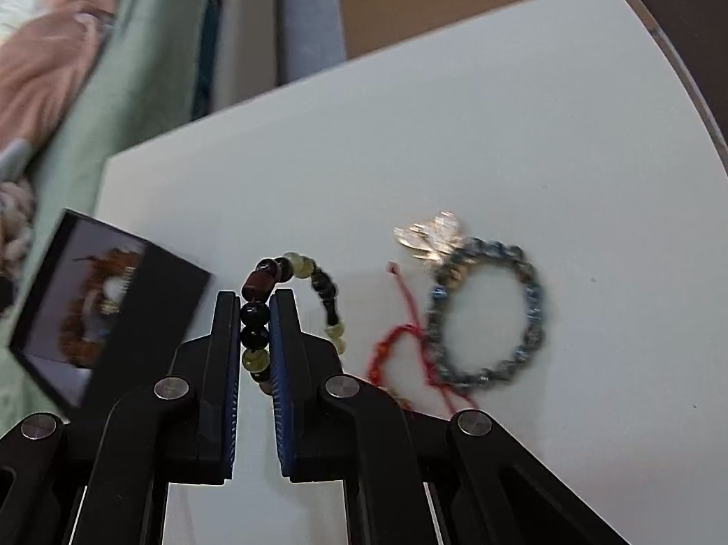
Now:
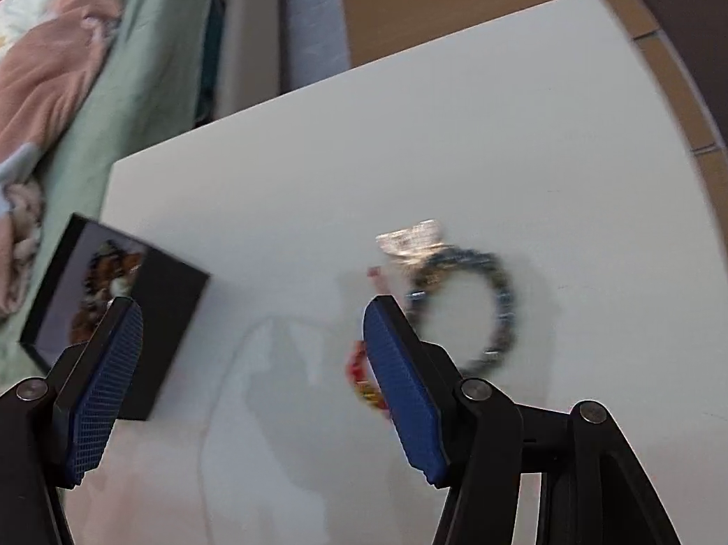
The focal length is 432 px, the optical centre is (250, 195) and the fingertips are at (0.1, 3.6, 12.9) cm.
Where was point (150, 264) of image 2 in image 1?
[147, 263]
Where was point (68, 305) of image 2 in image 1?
[59, 307]
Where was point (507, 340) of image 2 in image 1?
[536, 338]
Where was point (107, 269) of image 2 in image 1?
[101, 269]
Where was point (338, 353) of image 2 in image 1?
[354, 356]
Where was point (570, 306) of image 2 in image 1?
[598, 302]
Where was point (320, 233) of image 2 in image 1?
[330, 228]
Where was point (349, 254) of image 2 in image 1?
[364, 250]
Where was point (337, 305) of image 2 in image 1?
[351, 305]
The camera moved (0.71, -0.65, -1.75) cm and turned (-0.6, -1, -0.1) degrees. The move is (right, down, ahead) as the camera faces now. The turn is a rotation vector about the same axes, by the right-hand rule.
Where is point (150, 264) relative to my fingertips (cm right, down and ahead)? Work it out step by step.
Match in image 1: (147, 263)
Lens distortion: small
With the camera's turn undone = (147, 263) rotated by (0.6, 1, 0.1) degrees = (155, 258)
Disparity in y = 258 - 264 = -6 px, too small to triangulate
Estimated depth ≈ 24.6 cm
Right of the camera = (x - centre x) * depth / focal length = (150 - 250) * 24.6 / 432 = -5.7 cm
Down from the camera = (y - centre y) * depth / focal length = (264 - 195) * 24.6 / 432 = 3.9 cm
Offset = (right, down, depth) - fingertips = (-5.7, 3.9, 24.6) - (0.1, 3.6, 12.9) = (-5.8, 0.3, 11.7) cm
Between the fingers? no
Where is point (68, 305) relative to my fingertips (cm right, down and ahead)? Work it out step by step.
Match in image 1: (59, 307)
Lens distortion: too large to triangulate
Estimated depth ≈ 31.2 cm
Right of the camera ≈ -14.4 cm
Down from the camera ≈ 8.7 cm
Offset = (right, down, depth) - fingertips = (-14.4, 8.7, 31.2) - (0.1, 3.6, 12.9) = (-14.5, 5.1, 18.3) cm
Between the fingers? no
